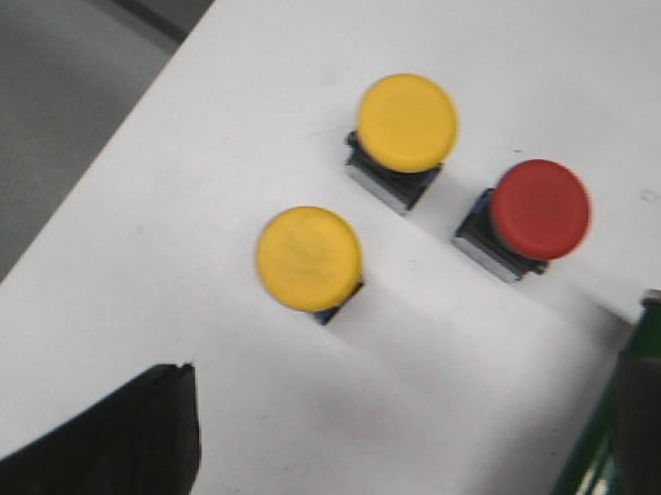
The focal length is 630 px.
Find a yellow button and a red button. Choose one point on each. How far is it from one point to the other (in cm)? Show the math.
Yellow button: pixel (406, 128), depth ~ 23.6 cm
Red button: pixel (539, 203), depth ~ 23.8 cm
Difference in the image plane ~ 5.7 cm
Depth difference = 23.8 - 23.6 = 0.2 cm
Straight-line distance = sqrt(difference in the image plane**2 + depth difference**2) = sqrt(5.7**2 + 0.2**2) = 5.7 cm
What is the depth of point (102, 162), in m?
0.292
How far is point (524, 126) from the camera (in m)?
0.319
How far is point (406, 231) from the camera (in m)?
0.306
